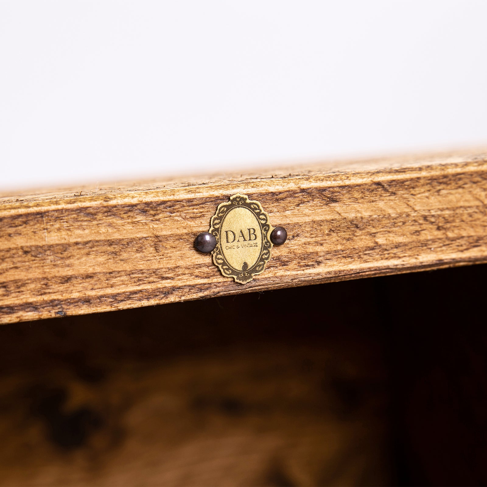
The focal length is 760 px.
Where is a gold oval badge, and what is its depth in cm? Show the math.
Pixel: (241, 238)
Opposite edges: (239, 194), (243, 283)
Size in the image = sqrt((243 - 239)^2 + (283 - 194)^2) = 89 px
True size ≈ 3.3 cm
Depth = focal length * true size / size in the image = 760 * 3.3 / 89 = 28.2 cm
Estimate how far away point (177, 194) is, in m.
0.27
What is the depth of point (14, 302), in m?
0.26
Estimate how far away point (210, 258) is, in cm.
27.8
